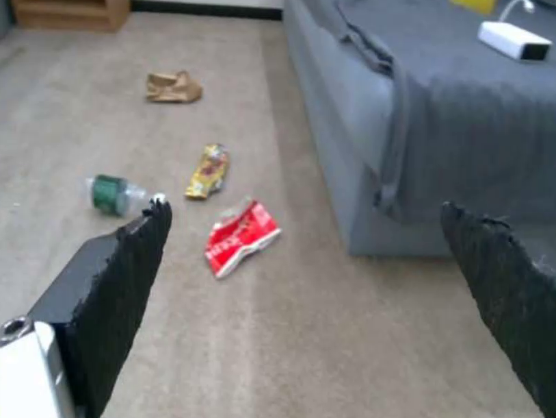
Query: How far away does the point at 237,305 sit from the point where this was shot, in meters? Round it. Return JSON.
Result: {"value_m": 0.62}
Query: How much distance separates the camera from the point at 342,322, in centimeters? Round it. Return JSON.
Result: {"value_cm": 61}
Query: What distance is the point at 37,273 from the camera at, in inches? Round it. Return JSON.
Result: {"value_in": 25}
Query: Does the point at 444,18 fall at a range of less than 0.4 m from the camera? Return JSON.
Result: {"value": false}
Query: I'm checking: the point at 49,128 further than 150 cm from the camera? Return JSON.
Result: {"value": false}
